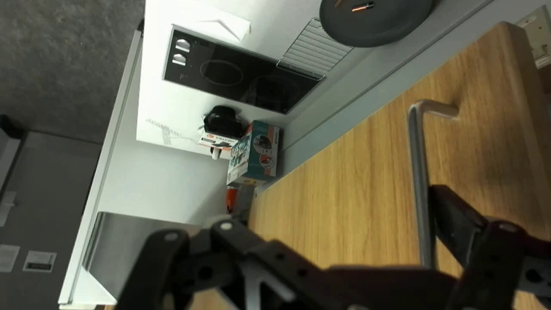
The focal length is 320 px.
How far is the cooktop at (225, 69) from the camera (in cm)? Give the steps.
Actual size ~ 50.6 cm
Endpoints: (167, 52), (306, 94)
Size in the image = sqrt((306 - 167)**2 + (94 - 52)**2) = 145 px
Distance from the camera = focal length * actual size / size in the image = 320 * 50.6 / 145 = 111.7 cm
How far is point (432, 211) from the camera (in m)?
0.152
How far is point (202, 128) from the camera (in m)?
1.534
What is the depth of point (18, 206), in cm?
369.8
